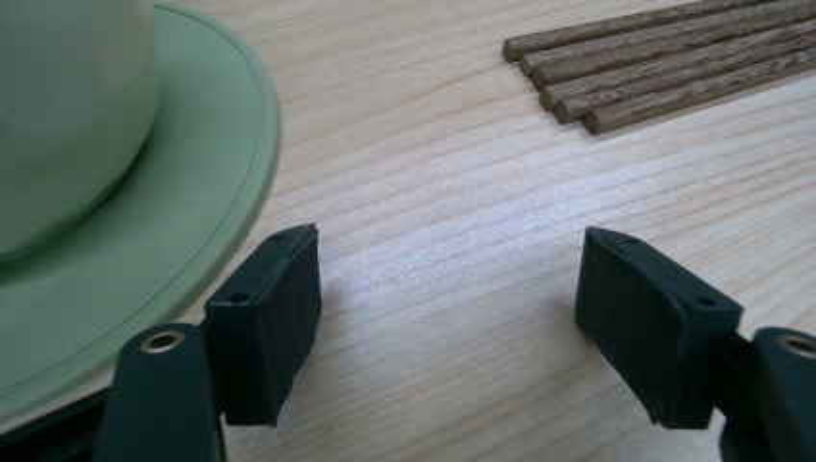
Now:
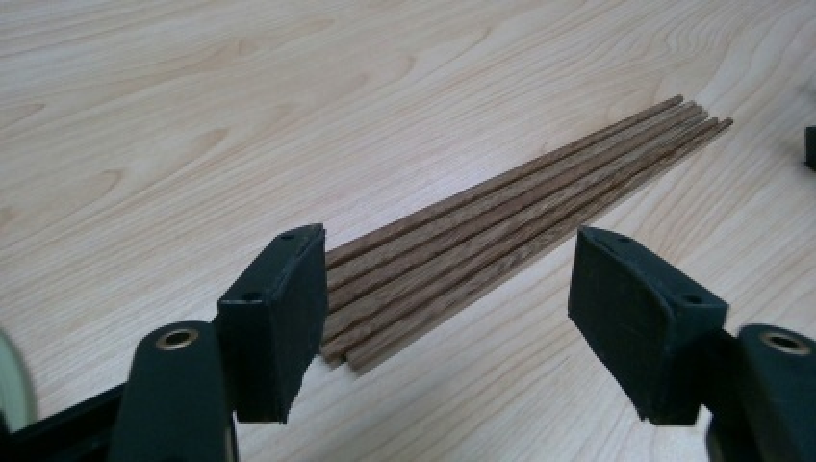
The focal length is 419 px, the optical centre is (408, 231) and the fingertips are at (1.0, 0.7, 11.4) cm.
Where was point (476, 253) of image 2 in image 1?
[738, 51]
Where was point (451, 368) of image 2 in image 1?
[708, 152]
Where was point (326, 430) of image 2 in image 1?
[563, 178]
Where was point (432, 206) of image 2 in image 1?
[681, 6]
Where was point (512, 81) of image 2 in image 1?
out of view
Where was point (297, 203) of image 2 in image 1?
out of view
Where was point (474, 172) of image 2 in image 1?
out of view
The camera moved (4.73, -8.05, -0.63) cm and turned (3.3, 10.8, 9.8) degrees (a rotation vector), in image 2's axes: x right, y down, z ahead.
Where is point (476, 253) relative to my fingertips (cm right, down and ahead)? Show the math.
Same point in image 1: (738, 51)
Lens distortion: small
With the camera's turn undone = (738, 51) rotated by (-3.3, -10.8, -9.8) degrees = (592, 56)
Parallax in y = 56 - 253 = -197 px
Pixels from centre = 56 - 231 = -175 px
Depth = (focal length × move down - pixels from centre × move ahead) / parallax = (419 × (-8.05) - (-175) × (-0.63)) / (-197) = (-3372.95 - 110.25) / (-197) = -3483.2 / (-197) = 17.7 cm
Right of the camera = (x - centre x) × depth / focal length = (476 - 408) × 17.7 / 419 = 2.9 cm
Down from the camera = (y - centre y) × depth / focal length = (253 - 231) × 17.7 / 419 = 0.9 cm
From the fingertips = (right, down, depth) - fingertips = (2.9, 0.9, 17.7) - (1.0, 0.7, 11.4) = (1.9, 0.2, 6.3) cm
Between the fingers? no
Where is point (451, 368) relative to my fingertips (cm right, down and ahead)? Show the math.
Same point in image 1: (708, 152)
Lens distortion: small
With the camera's turn undone = (708, 152) rotated by (-3.3, -10.8, -9.8) degrees = (586, 145)
Parallax in y = 145 - 368 = -223 px
Pixels from centre = 145 - 231 = -86 px
Depth = (focal length × move down - pixels from centre × move ahead) / parallax = (419 × (-8.05) - (-86) × (-0.63)) / (-223) = (-3372.95 - 54.18) / (-223) = -3427.13 / (-223) = 15.4 cm
Right of the camera = (x - centre x) × depth / focal length = (451 - 408) × 15.4 / 419 = 1.6 cm
Down from the camera = (y - centre y) × depth / focal length = (368 - 231) × 15.4 / 419 = 5.0 cm
From the fingertips = (right, down, depth) - fingertips = (1.6, 5.0, 15.4) - (1.0, 0.7, 11.4) = (0.6, 4.3, 4.0) cm
Between the fingers? no
